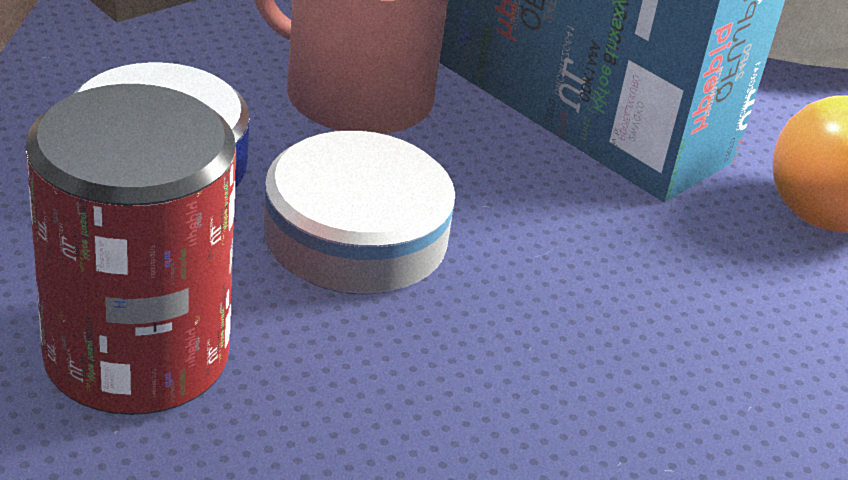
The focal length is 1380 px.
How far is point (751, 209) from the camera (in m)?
0.694
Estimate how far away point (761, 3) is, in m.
0.650
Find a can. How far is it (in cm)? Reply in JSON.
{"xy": [357, 212], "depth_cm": 59.7}
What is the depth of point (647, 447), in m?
0.554
